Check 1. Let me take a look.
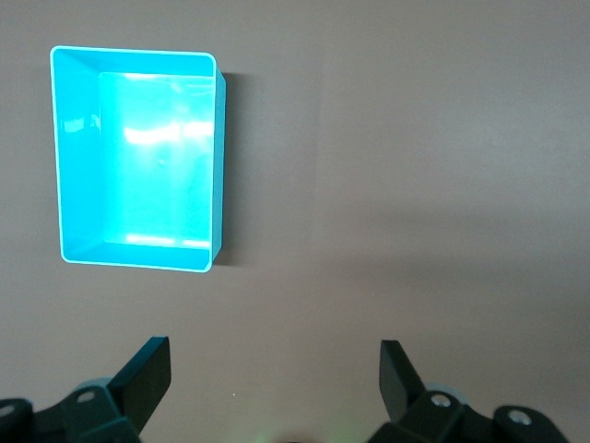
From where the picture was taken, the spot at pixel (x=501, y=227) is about 0.625 meters away.
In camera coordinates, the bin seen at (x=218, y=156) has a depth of 0.584 meters.
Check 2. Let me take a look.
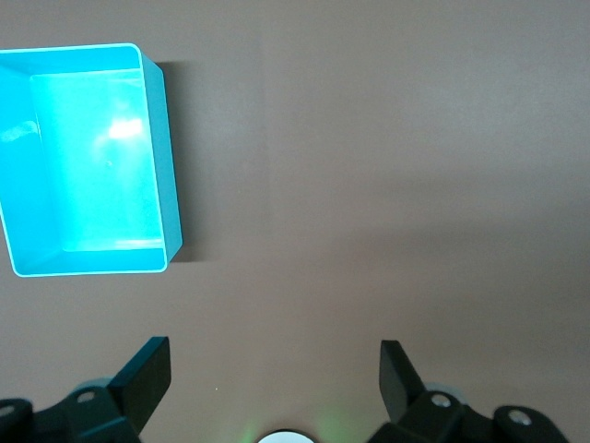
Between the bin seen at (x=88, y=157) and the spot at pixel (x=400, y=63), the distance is 0.540 meters.
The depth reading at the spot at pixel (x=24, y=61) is 0.514 meters.
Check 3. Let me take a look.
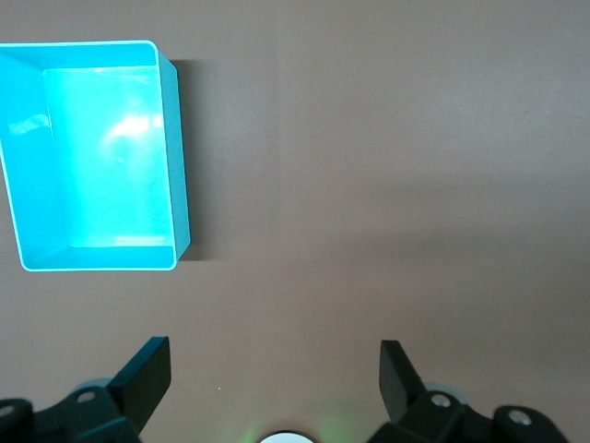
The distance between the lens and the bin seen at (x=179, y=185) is 0.577 meters.
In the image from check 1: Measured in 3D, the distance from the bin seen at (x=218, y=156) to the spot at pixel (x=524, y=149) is 0.514 meters.
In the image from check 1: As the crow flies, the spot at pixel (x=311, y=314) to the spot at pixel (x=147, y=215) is 0.350 meters.
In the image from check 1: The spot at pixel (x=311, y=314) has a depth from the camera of 0.666 meters.
